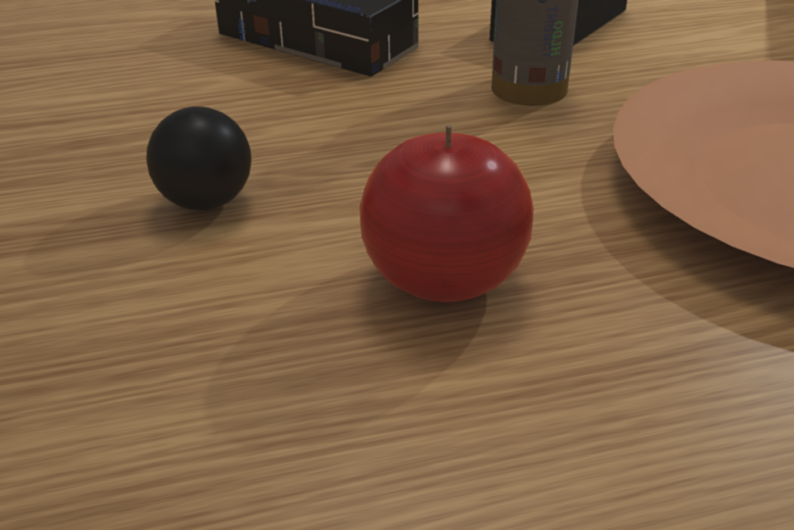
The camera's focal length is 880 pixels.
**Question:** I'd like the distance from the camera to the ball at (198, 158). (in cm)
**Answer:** Depth: 46.0 cm.

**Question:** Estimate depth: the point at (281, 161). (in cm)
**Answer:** I'd estimate 54.0 cm.

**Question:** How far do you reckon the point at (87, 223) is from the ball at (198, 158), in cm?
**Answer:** Best guess: 8.1 cm.

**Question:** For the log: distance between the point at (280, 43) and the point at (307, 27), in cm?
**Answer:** ~3.3 cm

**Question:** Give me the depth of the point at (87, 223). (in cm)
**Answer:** 48.8 cm from the camera.

